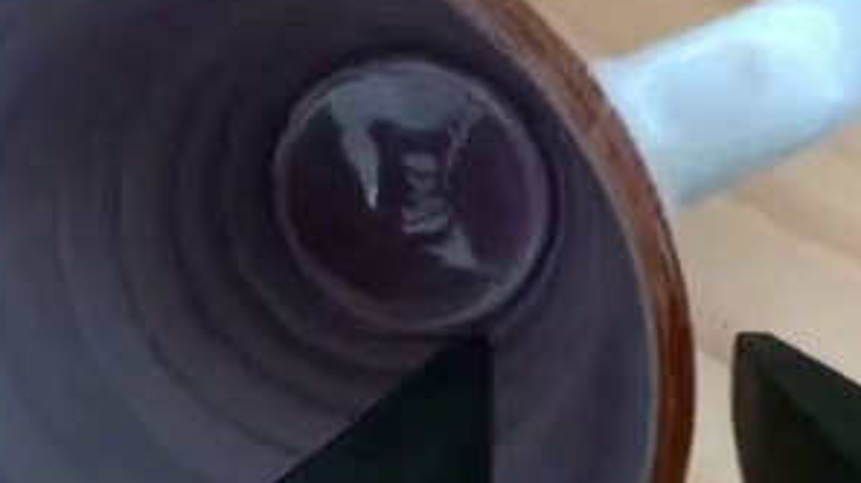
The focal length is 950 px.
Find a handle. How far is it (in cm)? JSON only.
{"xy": [737, 88], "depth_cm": 9.6}
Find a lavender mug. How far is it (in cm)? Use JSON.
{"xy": [181, 144], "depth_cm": 14.2}
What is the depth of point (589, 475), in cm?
9.9
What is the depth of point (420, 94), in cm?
16.9
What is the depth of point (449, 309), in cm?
17.4
